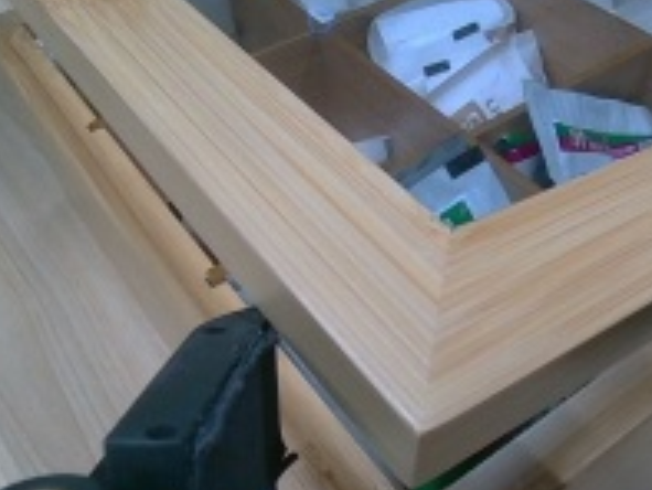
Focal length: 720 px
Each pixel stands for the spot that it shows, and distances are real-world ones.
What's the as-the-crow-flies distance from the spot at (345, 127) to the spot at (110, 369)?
10.8 centimetres
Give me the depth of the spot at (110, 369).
23.8 centimetres
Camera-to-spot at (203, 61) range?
14.1 centimetres
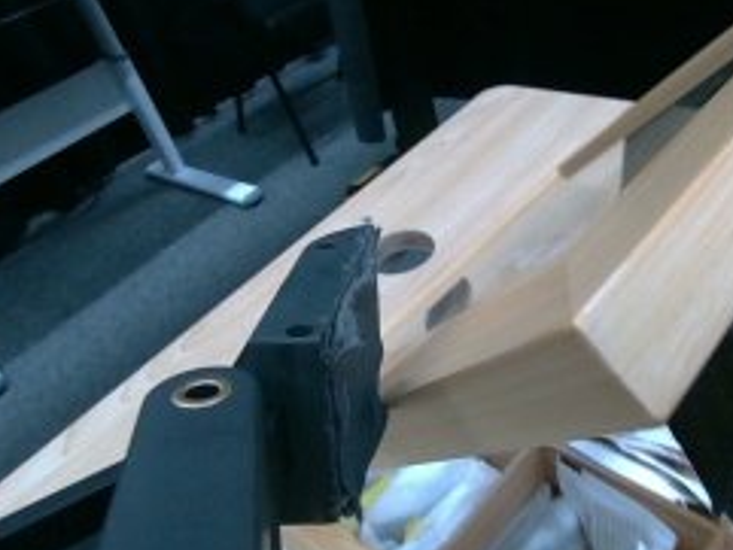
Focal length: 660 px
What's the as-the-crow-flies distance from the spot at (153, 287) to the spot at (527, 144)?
138.8 centimetres
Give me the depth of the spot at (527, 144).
53.8 centimetres
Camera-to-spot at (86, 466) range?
39.3 centimetres
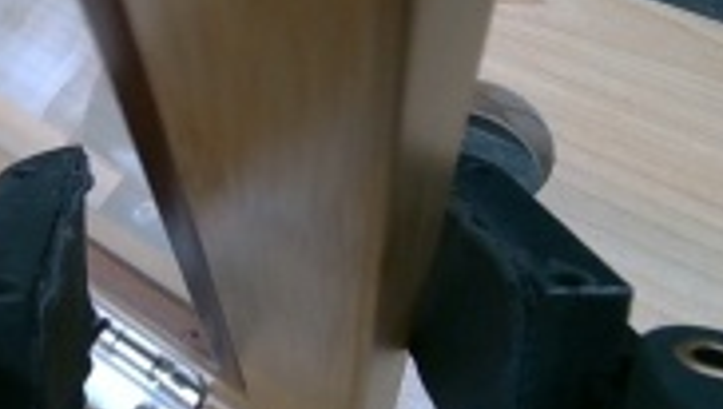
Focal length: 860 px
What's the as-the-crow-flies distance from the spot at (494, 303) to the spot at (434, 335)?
1.4 centimetres
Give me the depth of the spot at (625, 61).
29.6 centimetres
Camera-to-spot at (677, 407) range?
6.7 centimetres
